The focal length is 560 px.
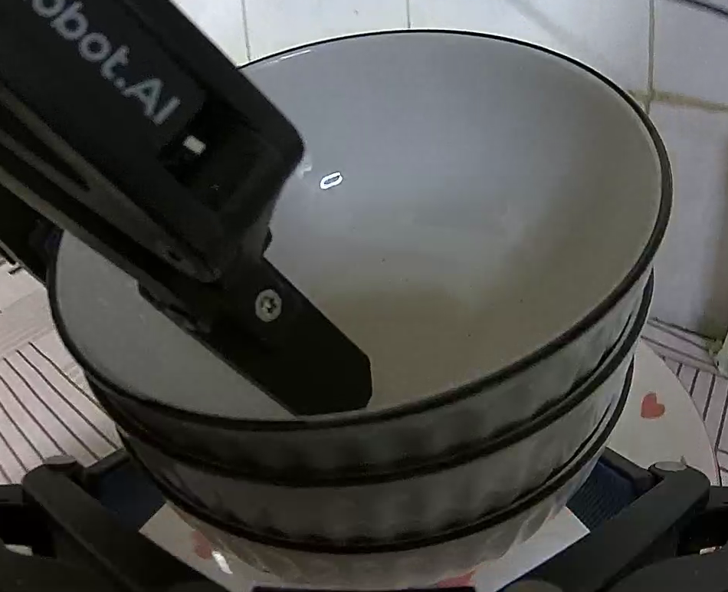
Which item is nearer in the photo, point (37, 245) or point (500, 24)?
point (37, 245)

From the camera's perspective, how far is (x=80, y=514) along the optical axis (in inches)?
2.74

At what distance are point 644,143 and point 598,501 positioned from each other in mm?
70

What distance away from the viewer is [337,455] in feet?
0.217

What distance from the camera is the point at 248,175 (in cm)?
7.0

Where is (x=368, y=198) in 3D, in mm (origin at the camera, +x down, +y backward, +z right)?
(-27, -155, 1)

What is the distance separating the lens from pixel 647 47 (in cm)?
25.3

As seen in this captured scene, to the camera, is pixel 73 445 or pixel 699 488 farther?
pixel 73 445

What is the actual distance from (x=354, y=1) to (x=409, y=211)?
264 mm

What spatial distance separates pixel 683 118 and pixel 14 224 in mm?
303

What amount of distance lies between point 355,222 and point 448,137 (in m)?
0.034

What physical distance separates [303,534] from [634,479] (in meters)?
0.058

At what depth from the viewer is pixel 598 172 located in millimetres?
114

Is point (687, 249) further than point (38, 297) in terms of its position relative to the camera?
No

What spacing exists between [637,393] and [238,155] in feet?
0.615

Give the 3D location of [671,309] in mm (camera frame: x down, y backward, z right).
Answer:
(8, -312, 188)

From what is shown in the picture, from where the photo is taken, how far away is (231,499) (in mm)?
76

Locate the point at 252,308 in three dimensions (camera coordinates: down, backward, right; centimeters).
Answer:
(0.2, -9.4, -1.9)

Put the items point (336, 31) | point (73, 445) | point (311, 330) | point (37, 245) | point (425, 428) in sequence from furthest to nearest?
1. point (336, 31)
2. point (73, 445)
3. point (37, 245)
4. point (311, 330)
5. point (425, 428)

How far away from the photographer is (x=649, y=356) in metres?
0.205

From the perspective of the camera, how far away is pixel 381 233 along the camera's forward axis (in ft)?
0.508

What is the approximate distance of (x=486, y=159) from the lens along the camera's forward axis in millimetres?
140

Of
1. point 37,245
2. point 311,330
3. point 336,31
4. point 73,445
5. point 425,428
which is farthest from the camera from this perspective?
point 336,31
